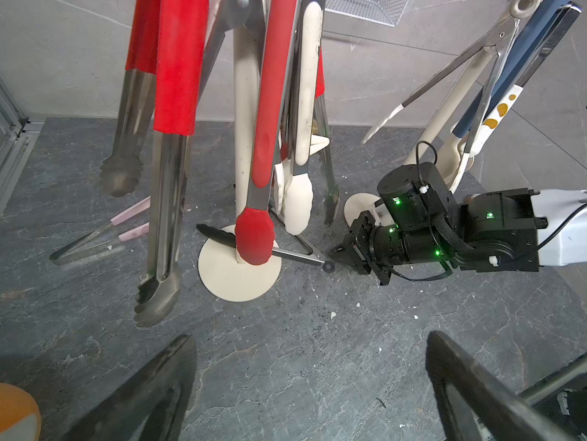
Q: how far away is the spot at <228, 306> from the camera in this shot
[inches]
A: 15.7
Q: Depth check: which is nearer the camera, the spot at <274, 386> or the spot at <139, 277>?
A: spot at <274, 386>
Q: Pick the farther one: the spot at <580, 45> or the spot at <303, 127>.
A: spot at <580, 45>
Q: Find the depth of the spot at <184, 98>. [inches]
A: 5.6
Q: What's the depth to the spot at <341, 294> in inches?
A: 17.4
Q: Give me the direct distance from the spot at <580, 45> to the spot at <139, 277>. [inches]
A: 41.1
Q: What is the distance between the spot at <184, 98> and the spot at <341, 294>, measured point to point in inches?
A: 15.1
